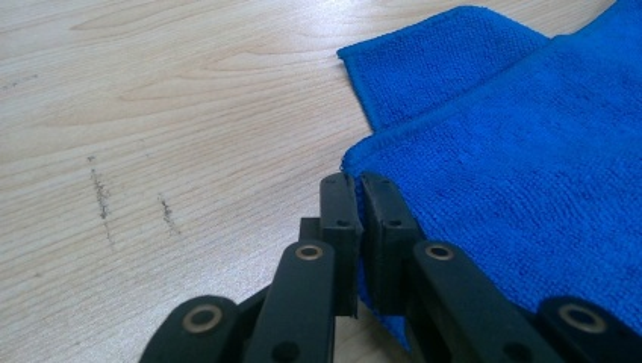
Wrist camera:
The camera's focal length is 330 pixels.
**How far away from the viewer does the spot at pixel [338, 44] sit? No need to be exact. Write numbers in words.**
One hundred seventy-two millimetres.

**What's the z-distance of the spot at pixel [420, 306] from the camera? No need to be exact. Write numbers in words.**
Seventy millimetres.

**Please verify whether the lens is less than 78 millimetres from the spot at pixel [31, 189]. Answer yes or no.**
No.

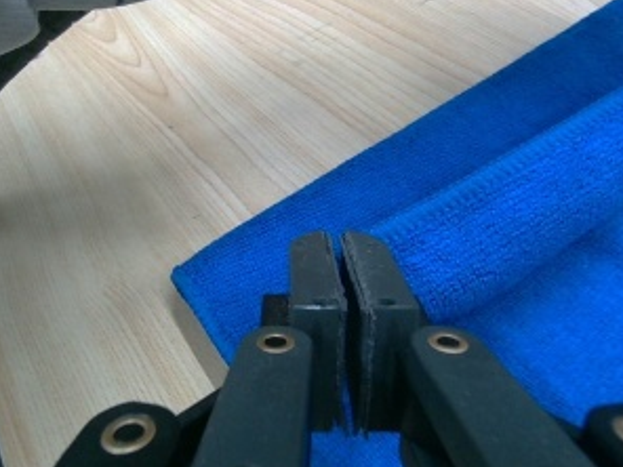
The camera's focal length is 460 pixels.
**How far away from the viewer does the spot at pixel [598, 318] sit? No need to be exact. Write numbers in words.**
One hundred fifty-two millimetres.

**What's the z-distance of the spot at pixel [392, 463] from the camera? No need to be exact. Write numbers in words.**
One hundred eighteen millimetres.

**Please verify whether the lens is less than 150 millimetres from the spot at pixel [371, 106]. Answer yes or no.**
No.

